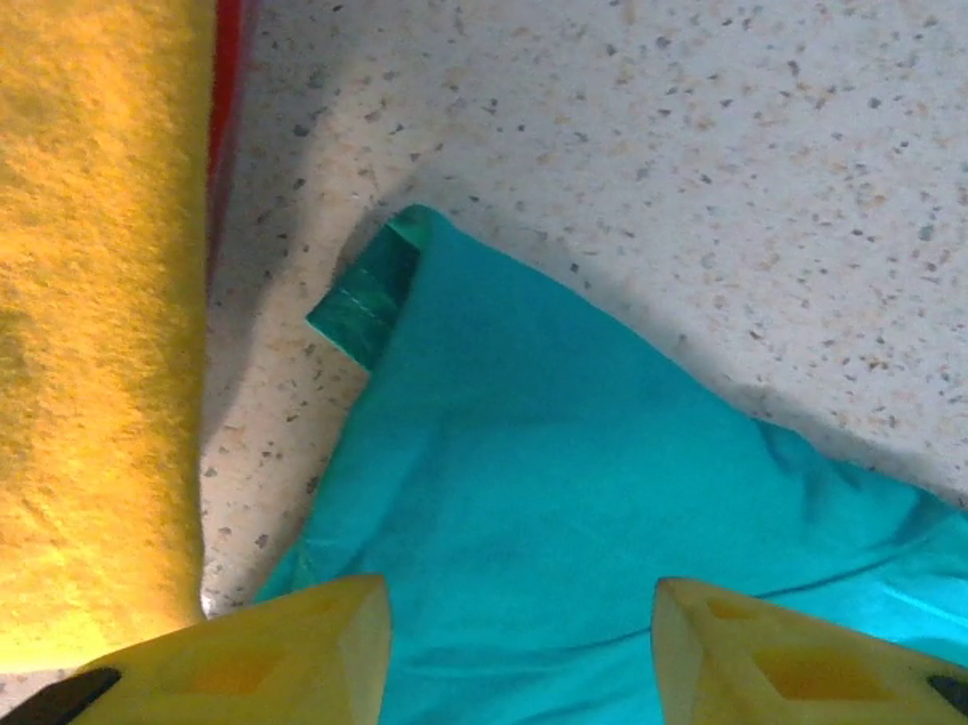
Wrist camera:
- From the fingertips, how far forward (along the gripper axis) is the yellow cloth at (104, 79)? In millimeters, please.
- about 7 millimeters
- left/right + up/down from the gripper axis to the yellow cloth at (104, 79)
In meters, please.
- left 0.046 meters and up 0.072 meters
